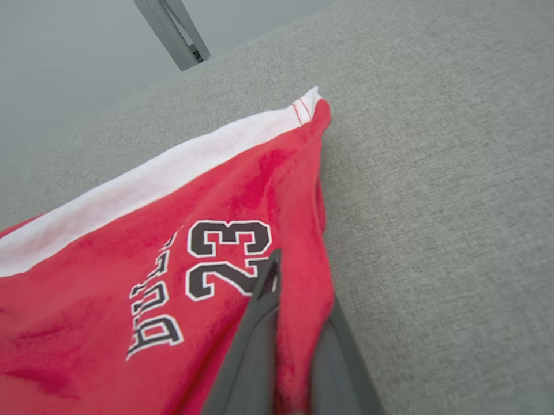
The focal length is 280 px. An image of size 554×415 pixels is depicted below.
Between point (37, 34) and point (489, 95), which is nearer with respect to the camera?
point (489, 95)

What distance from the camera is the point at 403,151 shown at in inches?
5.59

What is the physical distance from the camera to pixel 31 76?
21.24 inches

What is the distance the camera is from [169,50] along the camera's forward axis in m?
0.54

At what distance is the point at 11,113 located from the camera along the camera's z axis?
58.6cm

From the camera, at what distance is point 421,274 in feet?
0.35

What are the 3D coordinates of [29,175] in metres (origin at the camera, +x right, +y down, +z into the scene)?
(-0.250, -0.032, 0.293)

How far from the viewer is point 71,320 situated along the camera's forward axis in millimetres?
133

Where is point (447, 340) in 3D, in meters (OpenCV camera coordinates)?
(0.059, 0.046, 0.092)

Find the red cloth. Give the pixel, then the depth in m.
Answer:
(93,276), 0.146 m

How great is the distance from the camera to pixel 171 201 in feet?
0.50

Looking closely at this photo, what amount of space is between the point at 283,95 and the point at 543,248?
173mm

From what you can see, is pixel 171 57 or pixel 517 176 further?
pixel 171 57

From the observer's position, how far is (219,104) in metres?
0.23

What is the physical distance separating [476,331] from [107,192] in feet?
0.62

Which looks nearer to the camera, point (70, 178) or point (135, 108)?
point (70, 178)

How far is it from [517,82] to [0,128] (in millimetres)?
844

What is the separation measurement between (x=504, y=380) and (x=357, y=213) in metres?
0.08
